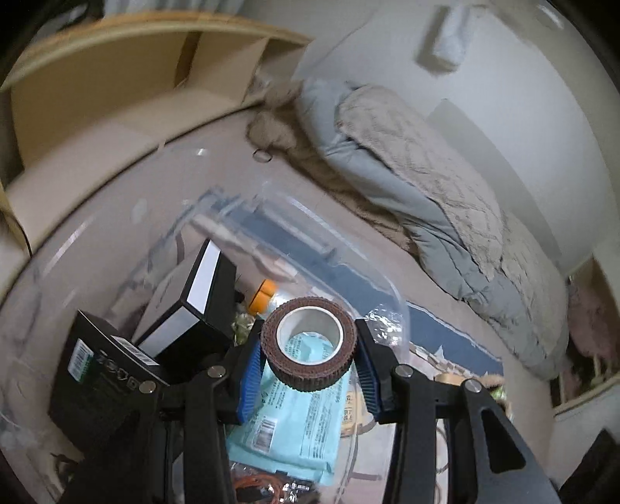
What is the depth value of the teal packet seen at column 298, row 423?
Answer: 159 mm.
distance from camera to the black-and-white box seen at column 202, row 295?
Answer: 169 mm.
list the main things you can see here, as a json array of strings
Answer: ["brown tape roll", "black gripper fingers", "clear plastic bin", "black boxes", "teal packet", "orange cap", "folded bedding", "wooden shelving"]
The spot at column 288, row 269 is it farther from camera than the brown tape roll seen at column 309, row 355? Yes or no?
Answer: Yes.
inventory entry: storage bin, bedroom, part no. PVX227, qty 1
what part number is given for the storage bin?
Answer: it's PVX227
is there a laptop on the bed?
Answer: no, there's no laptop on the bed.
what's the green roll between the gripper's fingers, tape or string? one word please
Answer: tape, though it's brown
